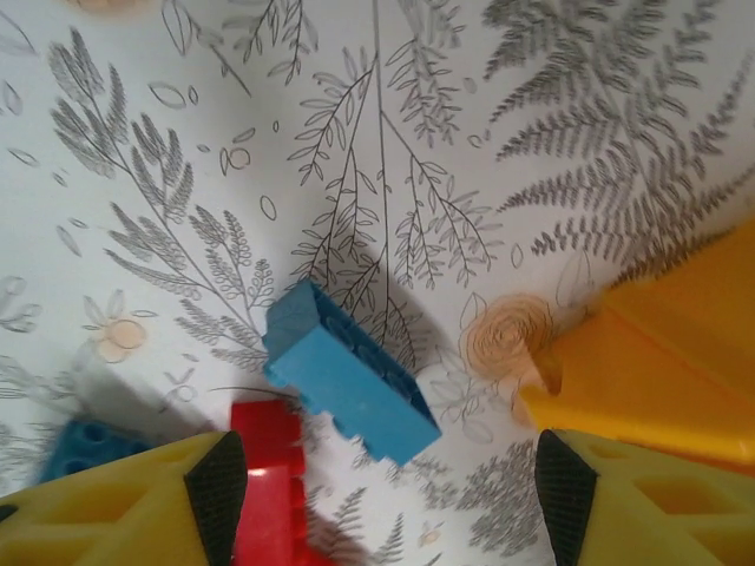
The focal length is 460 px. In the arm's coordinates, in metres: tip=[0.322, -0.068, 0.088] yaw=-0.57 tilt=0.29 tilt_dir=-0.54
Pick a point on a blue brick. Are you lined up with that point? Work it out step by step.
Blue brick: at (348, 377)
Where the gripper would land: (345, 341)
Error right in the image ≈ 0.000 m
Error up in the image ≈ -0.012 m
Image right, in the arm's axes = (cos(yaw), sin(yaw)) = (cos(-0.57), sin(-0.57)) = (0.842, -0.540)
Image up, in the arm's axes = (-sin(yaw), cos(yaw)) = (0.540, 0.842)
Move = error right × image right + error up × image up = 0.000 × (0.842, -0.540) + (-0.012) × (0.540, 0.842) = (-0.006, -0.010) m
Target = tip + move = (0.322, -0.068) + (-0.006, -0.010) = (0.316, -0.078) m
Distance to move = √((-0.006)² + (-0.010)²) = 0.012 m
Lined up (within 0.02 m)? 0.012 < 0.02, so yes
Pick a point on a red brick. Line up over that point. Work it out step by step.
Red brick: at (269, 484)
Where the gripper would land: (345, 341)
Error right in the image ≈ -0.028 m
Error up in the image ≈ -0.047 m
Image right, in the arm's axes = (cos(yaw), sin(yaw)) = (cos(-0.57), sin(-0.57)) = (0.842, -0.540)
Image up, in the arm's axes = (-sin(yaw), cos(yaw)) = (0.540, 0.842)
Move = error right × image right + error up × image up = -0.028 × (0.842, -0.540) + (-0.047) × (0.540, 0.842) = (-0.049, -0.024) m
Target = tip + move = (0.322, -0.068) + (-0.049, -0.024) = (0.273, -0.092) m
Distance to move = √((-0.049)² + (-0.024)²) = 0.055 m
Lined up before moving (within 0.02 m)? 0.055 ≥ 0.02, so no
